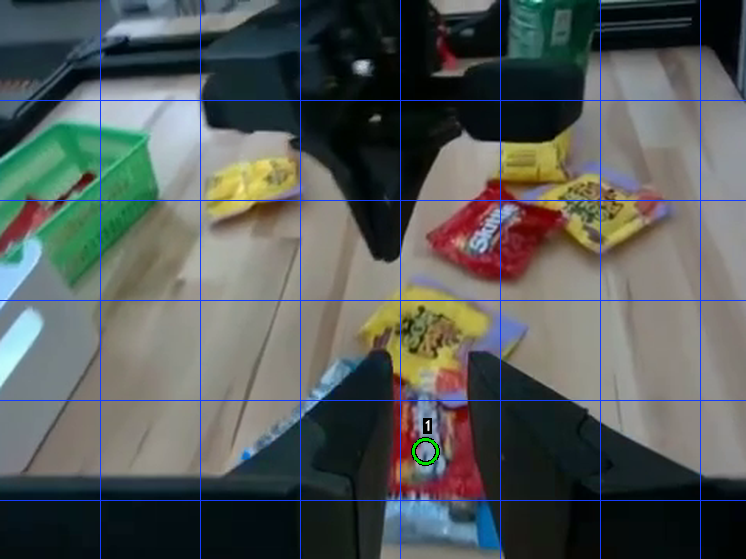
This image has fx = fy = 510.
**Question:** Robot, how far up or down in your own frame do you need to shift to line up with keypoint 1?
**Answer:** 10.8 centimeters down

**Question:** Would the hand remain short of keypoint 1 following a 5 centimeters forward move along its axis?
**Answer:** yep

